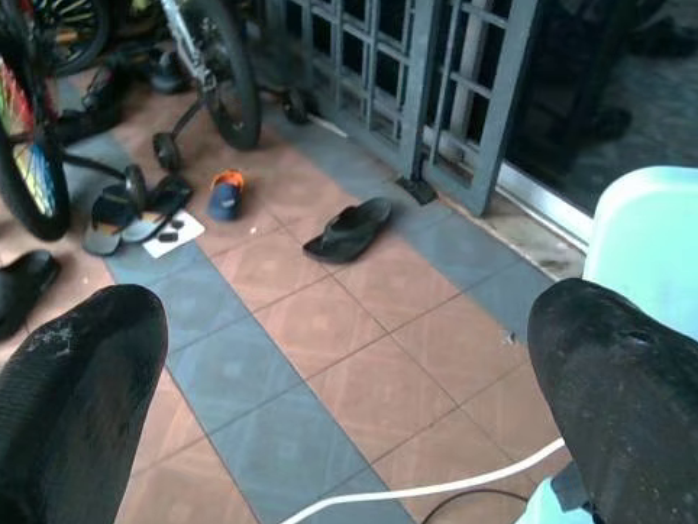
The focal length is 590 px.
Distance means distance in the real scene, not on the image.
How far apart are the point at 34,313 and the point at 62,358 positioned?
46.38 inches

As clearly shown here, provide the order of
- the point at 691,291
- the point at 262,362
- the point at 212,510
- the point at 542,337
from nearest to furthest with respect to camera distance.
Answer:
the point at 542,337
the point at 691,291
the point at 212,510
the point at 262,362

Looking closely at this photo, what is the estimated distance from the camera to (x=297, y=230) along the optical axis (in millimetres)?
1243

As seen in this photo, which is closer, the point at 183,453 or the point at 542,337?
the point at 542,337

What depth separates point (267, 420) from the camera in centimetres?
94.0

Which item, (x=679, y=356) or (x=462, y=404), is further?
(x=462, y=404)

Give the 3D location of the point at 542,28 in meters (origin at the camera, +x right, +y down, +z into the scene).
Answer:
(0.348, -0.421, 1.075)

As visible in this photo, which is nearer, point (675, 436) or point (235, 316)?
point (675, 436)

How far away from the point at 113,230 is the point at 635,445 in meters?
1.256

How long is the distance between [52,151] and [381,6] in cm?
75.6

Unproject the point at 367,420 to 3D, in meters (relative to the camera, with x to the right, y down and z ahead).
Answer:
(0.029, 0.259, 0.939)

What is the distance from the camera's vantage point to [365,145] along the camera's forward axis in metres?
1.407

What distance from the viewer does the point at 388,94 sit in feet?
4.402

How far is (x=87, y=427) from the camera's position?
6.7 cm

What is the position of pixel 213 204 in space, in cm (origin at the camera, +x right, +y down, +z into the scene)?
(-29.5, -12.4, 125.2)

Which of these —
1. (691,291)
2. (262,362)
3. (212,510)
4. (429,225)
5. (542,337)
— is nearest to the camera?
(542,337)

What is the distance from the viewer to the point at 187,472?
880 mm

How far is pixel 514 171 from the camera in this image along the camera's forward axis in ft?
4.170

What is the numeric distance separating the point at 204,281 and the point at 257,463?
0.404 meters

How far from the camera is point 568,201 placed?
120.6 cm

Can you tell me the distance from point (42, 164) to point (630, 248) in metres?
1.161

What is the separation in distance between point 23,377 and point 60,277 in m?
1.223

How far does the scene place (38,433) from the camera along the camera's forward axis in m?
0.059
